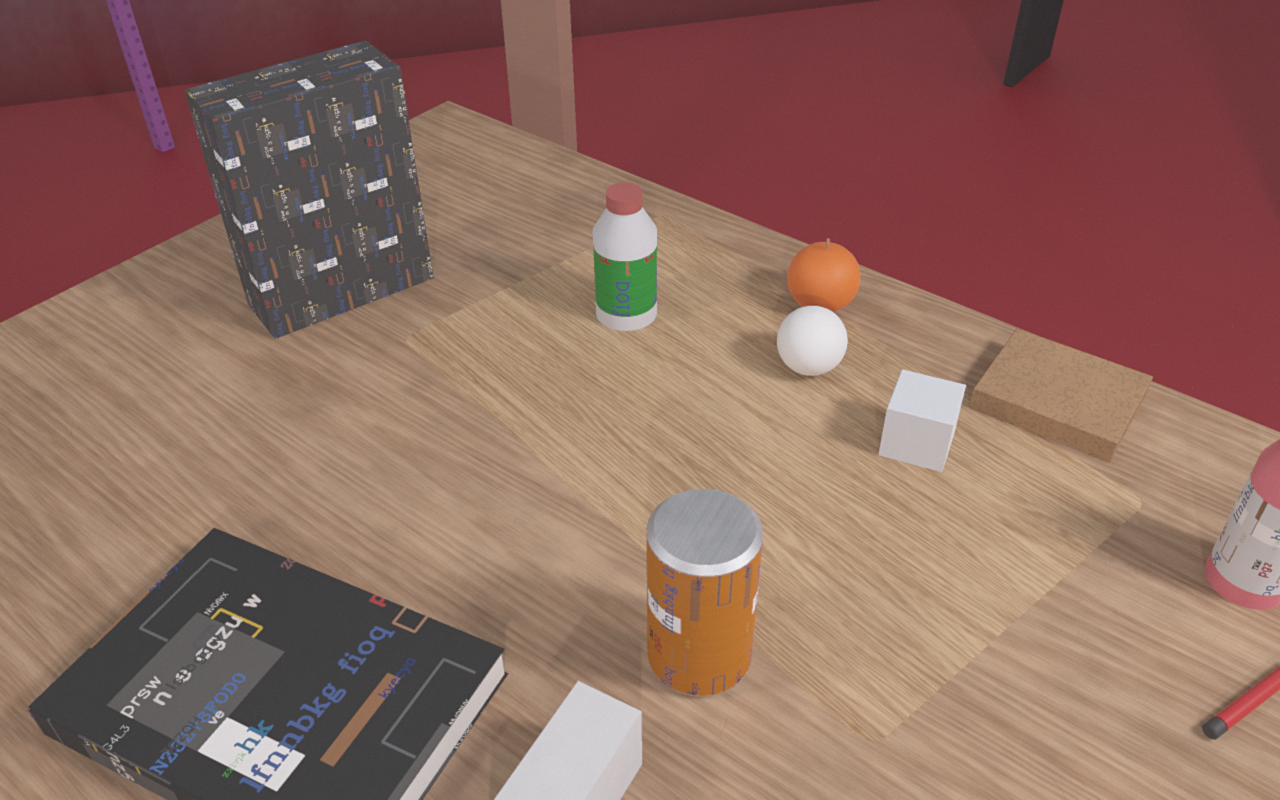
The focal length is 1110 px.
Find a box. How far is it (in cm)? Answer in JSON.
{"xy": [1061, 394], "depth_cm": 86.4}
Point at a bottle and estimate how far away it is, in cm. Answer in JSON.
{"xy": [625, 261], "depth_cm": 91.7}
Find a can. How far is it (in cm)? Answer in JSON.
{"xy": [702, 590], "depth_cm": 61.4}
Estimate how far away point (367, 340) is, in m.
0.958
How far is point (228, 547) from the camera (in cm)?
74.6
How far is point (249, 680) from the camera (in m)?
0.666
